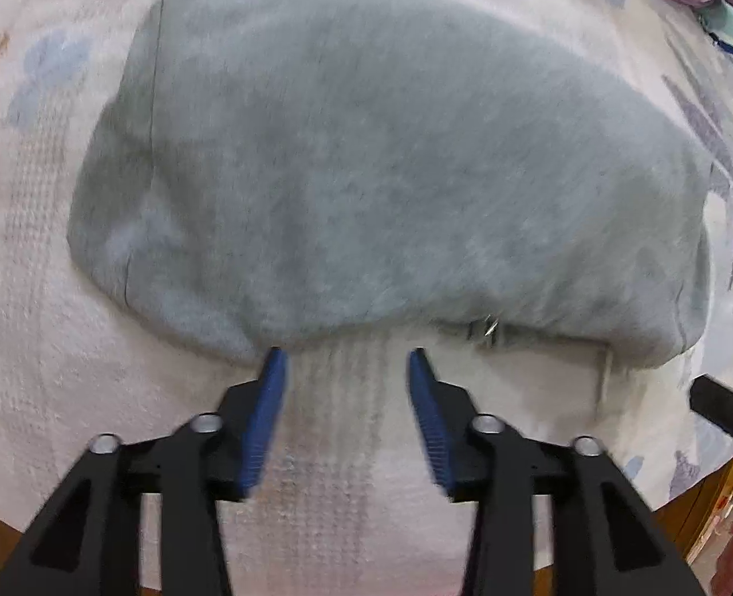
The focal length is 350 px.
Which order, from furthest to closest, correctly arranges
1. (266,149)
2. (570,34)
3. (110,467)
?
(570,34) > (266,149) > (110,467)

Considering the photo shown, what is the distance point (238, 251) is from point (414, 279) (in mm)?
83

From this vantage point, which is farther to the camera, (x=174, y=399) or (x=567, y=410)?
(x=567, y=410)

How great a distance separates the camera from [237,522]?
0.575 feet

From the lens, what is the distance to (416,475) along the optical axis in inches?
8.14

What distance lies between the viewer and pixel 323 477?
19.4cm

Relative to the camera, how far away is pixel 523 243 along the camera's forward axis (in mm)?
164

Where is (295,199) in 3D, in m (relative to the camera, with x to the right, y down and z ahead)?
(-0.030, -0.043, 0.147)

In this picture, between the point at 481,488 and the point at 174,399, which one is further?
the point at 174,399

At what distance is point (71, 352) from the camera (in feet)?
0.49

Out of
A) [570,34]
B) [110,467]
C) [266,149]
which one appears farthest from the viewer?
[570,34]

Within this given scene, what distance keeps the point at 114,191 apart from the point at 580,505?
229 millimetres

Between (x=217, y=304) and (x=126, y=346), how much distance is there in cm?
6.1

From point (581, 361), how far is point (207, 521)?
0.25 metres

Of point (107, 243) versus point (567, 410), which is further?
point (567, 410)

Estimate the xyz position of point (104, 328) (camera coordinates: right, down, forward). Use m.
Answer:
(-0.141, 0.019, 0.153)

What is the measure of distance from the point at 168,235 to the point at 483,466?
16.1 cm

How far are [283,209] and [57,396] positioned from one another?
18.1 centimetres

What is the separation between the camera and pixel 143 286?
0.499ft

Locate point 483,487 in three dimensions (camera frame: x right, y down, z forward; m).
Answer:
(0.028, 0.045, 0.072)

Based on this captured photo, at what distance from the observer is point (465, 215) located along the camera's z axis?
0.523 feet

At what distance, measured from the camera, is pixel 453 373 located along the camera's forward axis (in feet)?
0.67

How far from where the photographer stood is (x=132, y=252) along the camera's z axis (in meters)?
0.15
